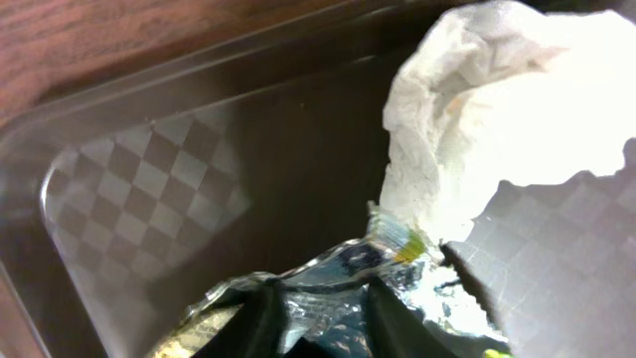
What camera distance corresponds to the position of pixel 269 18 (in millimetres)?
107

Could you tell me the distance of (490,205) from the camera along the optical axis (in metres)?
0.112

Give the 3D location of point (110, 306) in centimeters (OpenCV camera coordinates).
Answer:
(-9.6, 5.8, 14.6)

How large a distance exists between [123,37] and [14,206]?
85 mm

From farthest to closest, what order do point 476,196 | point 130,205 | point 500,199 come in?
1. point 130,205
2. point 500,199
3. point 476,196

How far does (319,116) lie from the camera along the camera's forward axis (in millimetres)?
112

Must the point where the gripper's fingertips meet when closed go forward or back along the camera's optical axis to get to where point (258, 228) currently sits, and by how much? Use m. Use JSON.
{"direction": "forward", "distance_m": 0.030}

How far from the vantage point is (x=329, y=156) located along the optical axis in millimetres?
115

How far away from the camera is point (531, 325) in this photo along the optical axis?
121 millimetres

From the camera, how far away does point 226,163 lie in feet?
0.397

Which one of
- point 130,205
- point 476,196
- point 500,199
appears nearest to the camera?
point 476,196

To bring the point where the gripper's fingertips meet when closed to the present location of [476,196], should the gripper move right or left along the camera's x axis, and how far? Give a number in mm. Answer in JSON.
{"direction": "right", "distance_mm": 43}

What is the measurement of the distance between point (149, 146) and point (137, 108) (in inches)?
0.57

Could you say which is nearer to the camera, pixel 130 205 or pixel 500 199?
pixel 500 199

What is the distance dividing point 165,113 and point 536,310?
6.13 inches

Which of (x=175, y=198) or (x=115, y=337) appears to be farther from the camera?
(x=115, y=337)

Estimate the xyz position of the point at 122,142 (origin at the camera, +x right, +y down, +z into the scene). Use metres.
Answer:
(-0.076, -0.014, 0.124)

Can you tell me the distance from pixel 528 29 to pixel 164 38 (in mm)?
111

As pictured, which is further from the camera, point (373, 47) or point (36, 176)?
point (36, 176)

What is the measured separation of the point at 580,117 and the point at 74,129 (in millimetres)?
163

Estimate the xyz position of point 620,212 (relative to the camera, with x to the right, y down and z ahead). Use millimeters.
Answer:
(100, 11, 106)

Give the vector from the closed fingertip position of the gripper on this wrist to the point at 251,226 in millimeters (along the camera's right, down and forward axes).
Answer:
(-25, -16, 31)

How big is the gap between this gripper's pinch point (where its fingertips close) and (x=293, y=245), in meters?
0.033

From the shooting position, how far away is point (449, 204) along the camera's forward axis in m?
0.089

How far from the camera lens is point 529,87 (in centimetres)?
7.3

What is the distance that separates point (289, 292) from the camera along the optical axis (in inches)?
3.58

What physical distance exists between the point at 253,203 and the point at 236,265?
0.028 m
